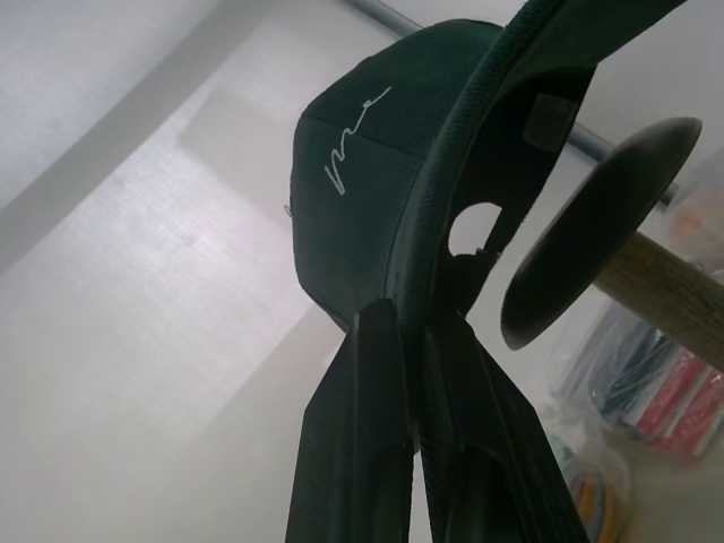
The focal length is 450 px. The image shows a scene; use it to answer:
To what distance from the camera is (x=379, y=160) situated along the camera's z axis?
163 mm

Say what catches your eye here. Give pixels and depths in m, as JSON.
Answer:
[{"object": "brim", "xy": [451, 170], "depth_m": 0.084}]

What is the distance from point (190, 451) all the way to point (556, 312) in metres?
0.62

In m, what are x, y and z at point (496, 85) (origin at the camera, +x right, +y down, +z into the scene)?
(0.024, -0.034, 0.080)

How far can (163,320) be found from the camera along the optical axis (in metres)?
0.69

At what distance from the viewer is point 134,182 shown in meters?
0.74

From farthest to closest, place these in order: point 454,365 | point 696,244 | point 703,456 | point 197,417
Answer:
point 197,417 > point 696,244 > point 703,456 > point 454,365

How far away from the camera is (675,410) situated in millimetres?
393

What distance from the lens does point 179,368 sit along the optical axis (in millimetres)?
676

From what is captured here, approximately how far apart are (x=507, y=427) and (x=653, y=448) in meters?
0.43

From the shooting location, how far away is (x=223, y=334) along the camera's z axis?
0.69 meters

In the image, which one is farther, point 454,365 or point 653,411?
point 653,411

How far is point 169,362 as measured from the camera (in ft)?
2.22

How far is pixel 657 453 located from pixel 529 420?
42.6cm

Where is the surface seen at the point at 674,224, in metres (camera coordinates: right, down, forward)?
(0.386, -0.061, 0.545)

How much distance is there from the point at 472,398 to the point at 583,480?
0.45m

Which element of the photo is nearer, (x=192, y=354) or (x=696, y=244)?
(x=696, y=244)

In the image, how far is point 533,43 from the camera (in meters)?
0.08
